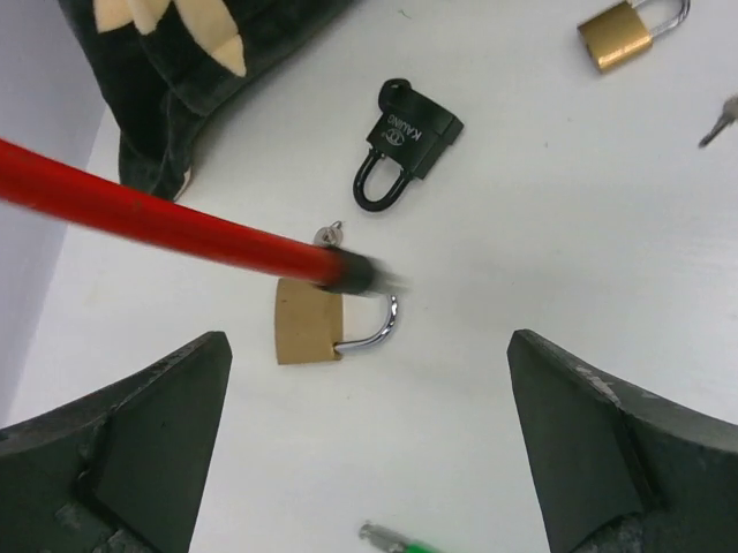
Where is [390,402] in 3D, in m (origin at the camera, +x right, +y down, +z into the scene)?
(0.014, 0.085, 0.334)

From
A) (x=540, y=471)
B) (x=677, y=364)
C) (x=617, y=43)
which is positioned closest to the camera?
(x=540, y=471)

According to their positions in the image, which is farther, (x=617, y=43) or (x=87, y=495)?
(x=617, y=43)

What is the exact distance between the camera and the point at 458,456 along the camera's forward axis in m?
0.30

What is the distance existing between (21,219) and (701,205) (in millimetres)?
657

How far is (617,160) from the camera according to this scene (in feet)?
0.96

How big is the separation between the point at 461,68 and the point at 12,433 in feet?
1.16

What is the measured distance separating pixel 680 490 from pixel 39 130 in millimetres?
692

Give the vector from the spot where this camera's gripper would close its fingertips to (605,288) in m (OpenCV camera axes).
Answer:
(0.135, -0.012, 0.133)

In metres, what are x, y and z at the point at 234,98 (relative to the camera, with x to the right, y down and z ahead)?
(-0.129, -0.171, 0.480)

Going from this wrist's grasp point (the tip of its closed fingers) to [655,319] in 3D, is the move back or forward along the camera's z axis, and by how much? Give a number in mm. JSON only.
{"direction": "forward", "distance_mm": 117}

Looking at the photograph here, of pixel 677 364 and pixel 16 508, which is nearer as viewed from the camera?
pixel 16 508

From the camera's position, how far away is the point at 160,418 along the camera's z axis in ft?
0.34

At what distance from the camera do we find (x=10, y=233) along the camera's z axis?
567 millimetres

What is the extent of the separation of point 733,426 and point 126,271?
53.1cm

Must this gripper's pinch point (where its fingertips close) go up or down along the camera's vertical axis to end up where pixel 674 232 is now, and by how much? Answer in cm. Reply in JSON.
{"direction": "up", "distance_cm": 4.3}

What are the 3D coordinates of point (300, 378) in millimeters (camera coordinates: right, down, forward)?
(-51, 76, 374)

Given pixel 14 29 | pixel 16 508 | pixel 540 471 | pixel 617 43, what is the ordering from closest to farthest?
pixel 16 508 < pixel 540 471 < pixel 617 43 < pixel 14 29

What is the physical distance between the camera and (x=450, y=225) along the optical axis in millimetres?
339

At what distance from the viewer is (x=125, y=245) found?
0.52 m

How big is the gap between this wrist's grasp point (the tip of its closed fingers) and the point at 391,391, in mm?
195

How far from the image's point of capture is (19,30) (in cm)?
54.6

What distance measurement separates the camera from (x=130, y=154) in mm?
529

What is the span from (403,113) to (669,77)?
0.16 meters

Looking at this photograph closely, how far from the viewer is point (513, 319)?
30.4cm

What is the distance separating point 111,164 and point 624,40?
525mm

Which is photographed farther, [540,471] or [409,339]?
[409,339]
